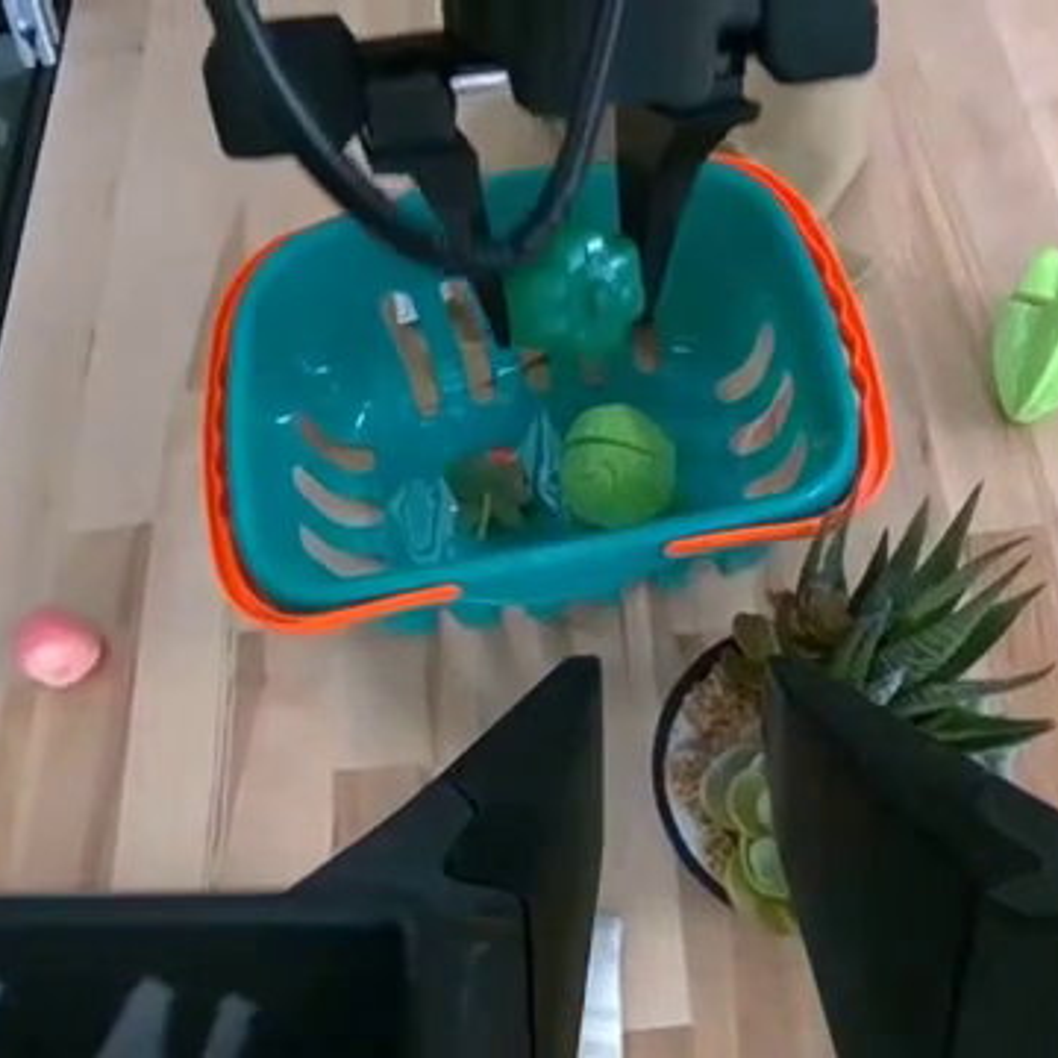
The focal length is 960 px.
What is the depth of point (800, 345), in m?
0.356
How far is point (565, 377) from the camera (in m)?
0.440
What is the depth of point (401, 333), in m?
0.416
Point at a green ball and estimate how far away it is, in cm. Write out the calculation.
Pixel: (621, 454)
Edge pixels: (562, 465), (674, 465)
Apparent span = 674 − 562 = 112 px
Physical span ≈ 4.5 cm
Distance = focal length × physical span / apparent span = 960 × 4.5 / 112 = 38.6 cm
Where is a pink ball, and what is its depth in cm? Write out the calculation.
Pixel: (60, 645)
Edge pixels: (27, 619), (83, 675)
Apparent span = √((83 − 27)² + (675 − 619)²) = 79 px
Physical span ≈ 3.2 cm
Distance = focal length × physical span / apparent span = 960 × 3.2 / 79 = 38.9 cm
